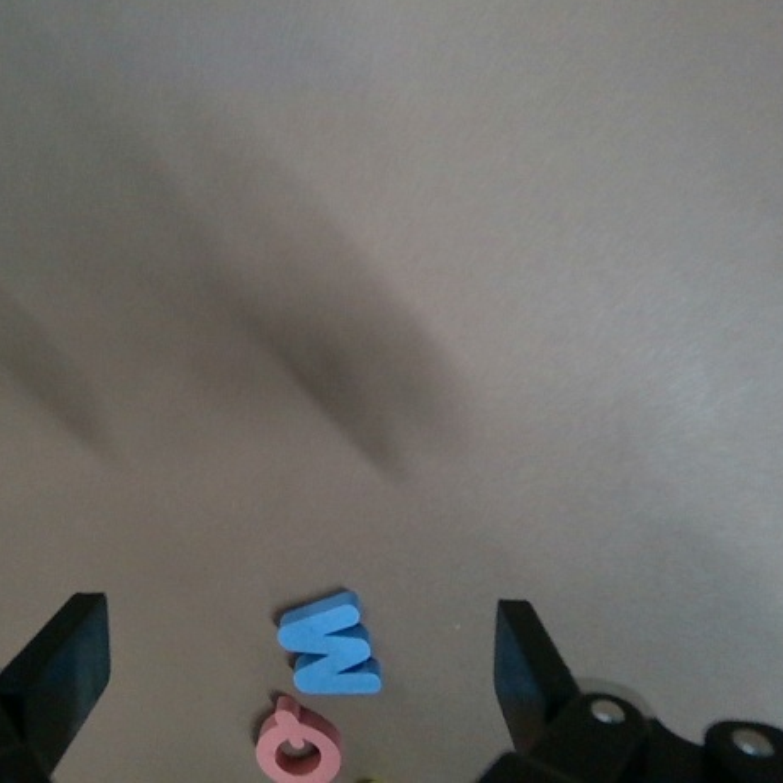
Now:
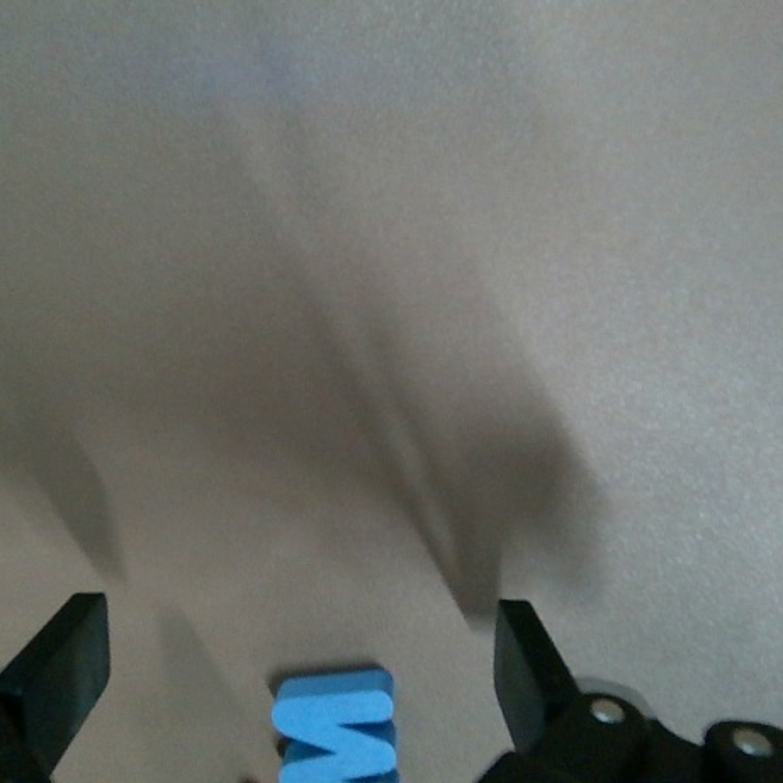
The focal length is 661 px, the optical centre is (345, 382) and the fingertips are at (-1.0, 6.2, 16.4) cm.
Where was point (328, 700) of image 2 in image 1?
[315, 619]
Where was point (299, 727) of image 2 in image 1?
[299, 644]
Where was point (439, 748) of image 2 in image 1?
[402, 637]
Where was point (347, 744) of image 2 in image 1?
[336, 647]
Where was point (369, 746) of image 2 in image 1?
[351, 645]
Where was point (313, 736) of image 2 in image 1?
[309, 647]
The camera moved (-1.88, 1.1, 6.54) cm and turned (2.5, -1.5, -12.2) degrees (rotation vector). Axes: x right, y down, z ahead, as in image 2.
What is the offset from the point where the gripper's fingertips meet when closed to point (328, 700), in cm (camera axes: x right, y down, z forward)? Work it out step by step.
Match in image 1: (315, 619)
Lens distortion: small
With the camera's turn undone = (315, 619) rotated by (-2.5, 1.5, 12.2) degrees = (279, 641)
Parallax in y = 641 - 700 = -59 px
Pixels from centre = 641 - 382 = 259 px
Depth = (focal length * move down - pixels from centre * move ahead) / parallax = (661 * 1.1 - 259 * 6.54) / (-59) = (727.1 - 1693.86) / (-59) = -966.76 / (-59) = 16.4 cm
Right of the camera = (x - centre x) * depth / focal length = (328 - 345) * 16.4 / 661 = -0.4 cm
Down from the camera = (y - centre y) * depth / focal length = (700 - 382) * 16.4 / 661 = 7.9 cm
From the fingertips = (right, down, depth) - fingertips = (-0.4, 7.9, 16.4) - (-1.0, 6.2, 16.4) = (0.6, 1.7, 0.0) cm
Would closing now pinch that exact spot? maybe
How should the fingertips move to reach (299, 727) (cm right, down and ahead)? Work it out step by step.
Match in image 1: (299, 644)
Lens distortion: small
With the camera's turn undone = (299, 644) rotated by (-2.5, 1.5, 12.2) degrees = (257, 663)
Parallax in y = 663 - 727 = -64 px
Pixels from centre = 663 - 382 = 281 px
Depth = (focal length * move down - pixels from centre * move ahead) / parallax = (661 * 1.1 - 281 * 6.54) / (-64) = (727.1 - 1837.74) / (-64) = -1110.64 / (-64) = 17.4 cm
Right of the camera = (x - centre x) * depth / focal length = (299 - 345) * 17.4 / 661 = -1.2 cm
Down from the camera = (y - centre y) * depth / focal length = (727 - 382) * 17.4 / 661 = 9.1 cm
From the fingertips = (right, down, depth) - fingertips = (-1.2, 9.1, 17.4) - (-1.0, 6.2, 16.4) = (-0.2, 2.9, 1.0) cm
Would closing now pinch that exact spot? no
